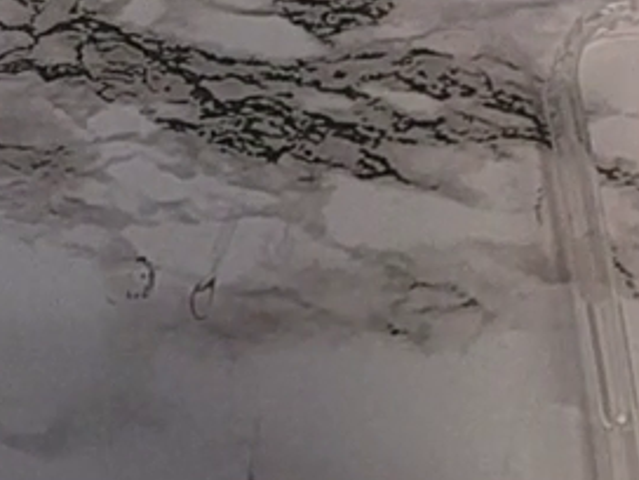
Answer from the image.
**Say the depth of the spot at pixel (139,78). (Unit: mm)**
126

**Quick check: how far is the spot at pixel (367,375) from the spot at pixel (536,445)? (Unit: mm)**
27

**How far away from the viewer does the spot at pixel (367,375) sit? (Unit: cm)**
11

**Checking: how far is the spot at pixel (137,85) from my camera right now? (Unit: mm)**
125

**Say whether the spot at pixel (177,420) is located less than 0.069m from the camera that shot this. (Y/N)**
N.

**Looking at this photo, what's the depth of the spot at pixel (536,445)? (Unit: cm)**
11

